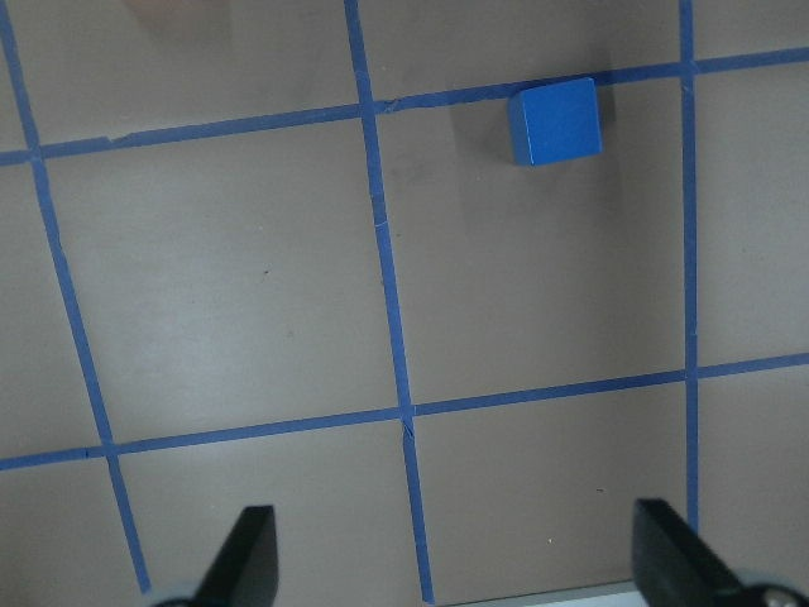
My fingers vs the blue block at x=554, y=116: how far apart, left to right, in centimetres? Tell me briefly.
Just about 8.5 cm to the right.
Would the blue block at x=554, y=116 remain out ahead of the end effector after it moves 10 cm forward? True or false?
true
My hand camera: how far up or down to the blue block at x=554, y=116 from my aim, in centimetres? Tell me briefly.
Just 16.0 cm up.
